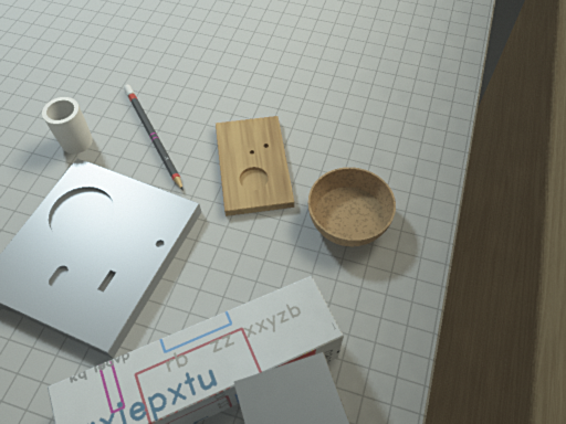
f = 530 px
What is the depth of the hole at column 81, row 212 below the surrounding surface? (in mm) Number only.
4
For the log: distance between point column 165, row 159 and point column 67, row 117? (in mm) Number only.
86
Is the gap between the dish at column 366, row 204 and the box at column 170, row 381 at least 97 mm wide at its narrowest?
no
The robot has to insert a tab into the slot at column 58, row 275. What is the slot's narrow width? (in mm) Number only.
9
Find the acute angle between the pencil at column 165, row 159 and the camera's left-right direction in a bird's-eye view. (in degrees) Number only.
61
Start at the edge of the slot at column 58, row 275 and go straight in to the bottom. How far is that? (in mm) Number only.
4
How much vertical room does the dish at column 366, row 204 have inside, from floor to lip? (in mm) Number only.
19
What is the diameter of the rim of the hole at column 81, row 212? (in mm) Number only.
52
